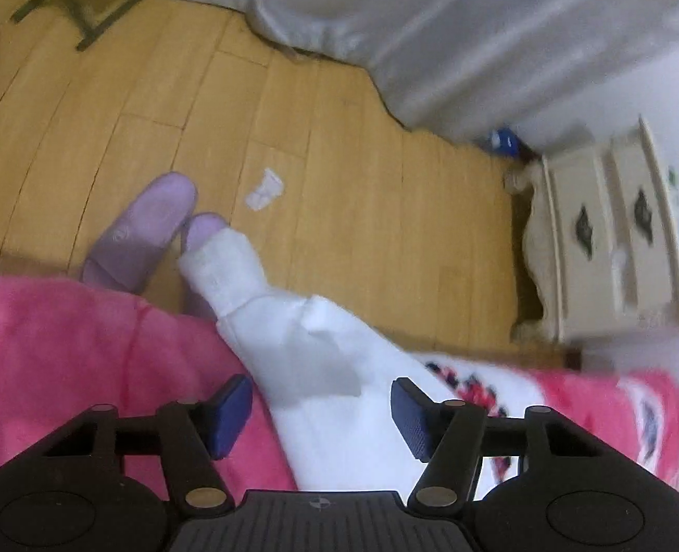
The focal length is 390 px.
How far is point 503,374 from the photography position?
0.286 meters

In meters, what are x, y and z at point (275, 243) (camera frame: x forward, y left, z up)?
(0.670, 0.109, 0.056)

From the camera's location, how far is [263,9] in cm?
64.2

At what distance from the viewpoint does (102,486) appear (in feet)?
0.173

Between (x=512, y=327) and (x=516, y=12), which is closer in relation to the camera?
(x=516, y=12)

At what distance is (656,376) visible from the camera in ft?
1.992

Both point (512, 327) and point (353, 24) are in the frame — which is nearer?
point (353, 24)

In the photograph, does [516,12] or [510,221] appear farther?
[510,221]

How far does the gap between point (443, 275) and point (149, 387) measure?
2.614 feet

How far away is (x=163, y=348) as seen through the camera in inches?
6.24

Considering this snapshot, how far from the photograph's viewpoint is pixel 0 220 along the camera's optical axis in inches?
16.79

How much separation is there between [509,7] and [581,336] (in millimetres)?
761

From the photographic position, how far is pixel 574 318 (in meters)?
0.848

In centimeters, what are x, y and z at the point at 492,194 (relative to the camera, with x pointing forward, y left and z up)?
(104.6, -43.7, 23.5)

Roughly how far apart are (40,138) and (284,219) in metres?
0.462

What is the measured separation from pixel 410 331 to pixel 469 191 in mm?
440

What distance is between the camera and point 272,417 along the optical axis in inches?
6.97
